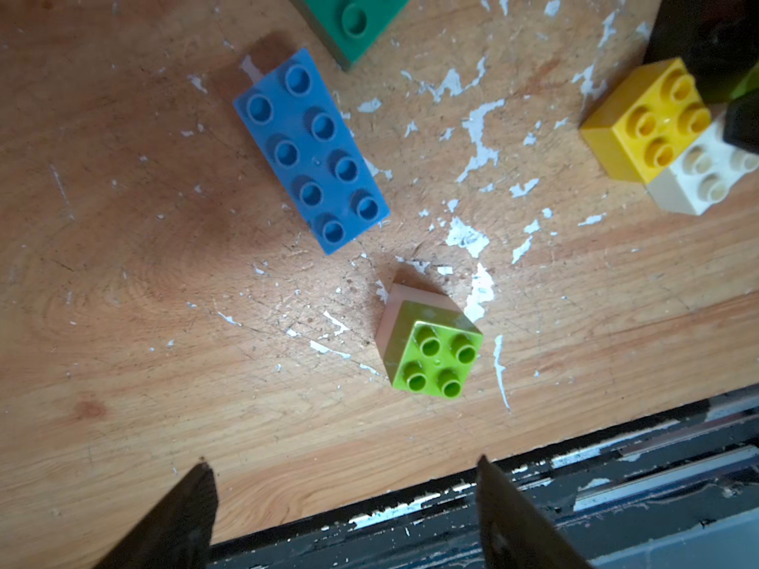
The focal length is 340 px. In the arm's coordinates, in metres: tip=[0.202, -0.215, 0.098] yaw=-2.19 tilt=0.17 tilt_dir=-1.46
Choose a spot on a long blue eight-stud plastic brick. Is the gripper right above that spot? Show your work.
Long blue eight-stud plastic brick: pixel (290, 115)
Where the gripper would land: (320, 332)
Offset right in the image ≈ -0.010 m
Offset up in the image ≈ 0.093 m
Image right, in the arm's axes = (cos(yaw), sin(yaw)) = (cos(-2.19), sin(-2.19)) = (-0.580, -0.814)
Image up, in the arm's axes = (-sin(yaw), cos(yaw)) = (0.814, -0.580)
Move = offset right · image right + offset up · image up = -0.010 · (-0.580, -0.814) + 0.093 · (0.814, -0.580) = (0.082, -0.046) m
Goal = tip + move = (0.202, -0.215) + (0.082, -0.046) = (0.284, -0.261) m
Distance to move = √(0.082² + (-0.046)²) = 0.094 m
Lined up (within 0.02 m)? 0.094 ≥ 0.02, so no
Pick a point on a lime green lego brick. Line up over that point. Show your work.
Lime green lego brick: pixel (432, 350)
Where the gripper would land: (320, 332)
Offset right in the image ≈ 0.043 m
Offset up in the image ≈ 0.012 m, after correcting for the viewing angle (in raw pixels, the point is below the landing spot)
Image right, in the arm's axes = (cos(yaw), sin(yaw)) = (cos(-2.19), sin(-2.19)) = (-0.580, -0.814)
Image up, in the arm's axes = (-sin(yaw), cos(yaw)) = (0.814, -0.580)
Move = offset right · image right + offset up · image up = 0.043 · (-0.580, -0.814) + 0.012 · (0.814, -0.580) = (-0.015, -0.042) m
Goal = tip + move = (0.202, -0.215) + (-0.015, -0.042) = (0.187, -0.257) m
Distance to move = √((-0.015)² + (-0.042)²) = 0.045 m
Already lined up (within 0.02 m)? 0.045 ≥ 0.02, so no
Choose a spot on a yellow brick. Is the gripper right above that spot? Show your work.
Yellow brick: pixel (652, 117)
Where the gripper would land: (320, 332)
Offset right in the image ≈ 0.134 m
Offset up in the image ≈ 0.094 m
Image right, in the arm's axes = (cos(yaw), sin(yaw)) = (cos(-2.19), sin(-2.19)) = (-0.580, -0.814)
Image up, in the arm's axes = (-sin(yaw), cos(yaw)) = (0.814, -0.580)
Move = offset right · image right + offset up · image up = 0.134 · (-0.580, -0.814) + 0.094 · (0.814, -0.580) = (-0.001, -0.164) m
Goal = tip + move = (0.202, -0.215) + (-0.001, -0.164) = (0.201, -0.379) m
Distance to move = √((-0.001)² + (-0.164)²) = 0.164 m
Lined up (within 0.02 m)? 0.164 ≥ 0.02, so no
